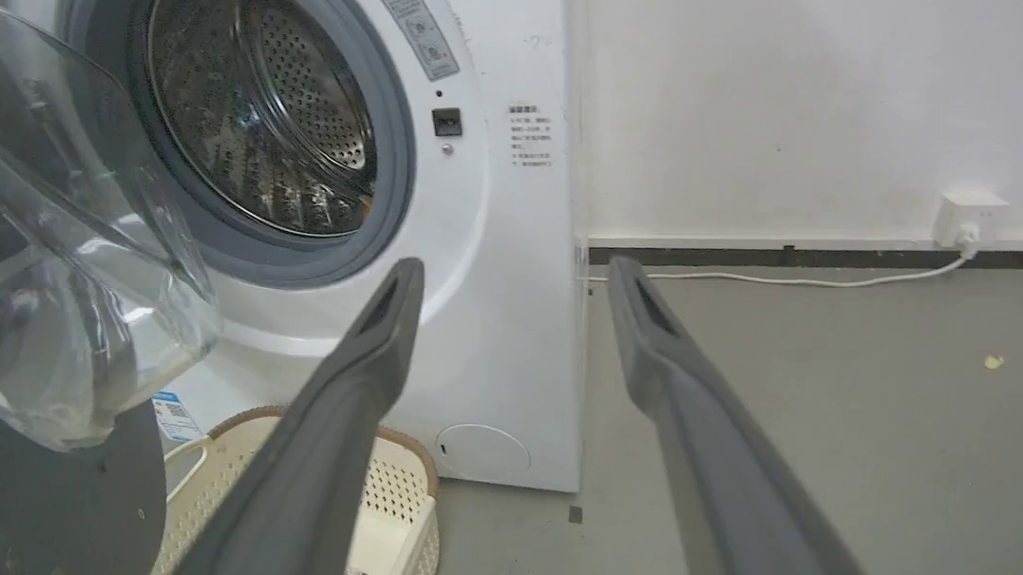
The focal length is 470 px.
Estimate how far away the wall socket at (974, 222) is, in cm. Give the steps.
Physical size ≈ 10.0 cm
Endpoints: (939, 211), (996, 229)
Apparent size = √((996 - 939)² + (229 - 211)²) = 60 px
Depth = focal length · physical size / apparent size = 470 · 10.0 / 60 = 78.3 cm
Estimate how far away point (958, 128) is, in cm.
75.5
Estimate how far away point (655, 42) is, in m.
0.78
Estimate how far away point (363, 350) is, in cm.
8.4
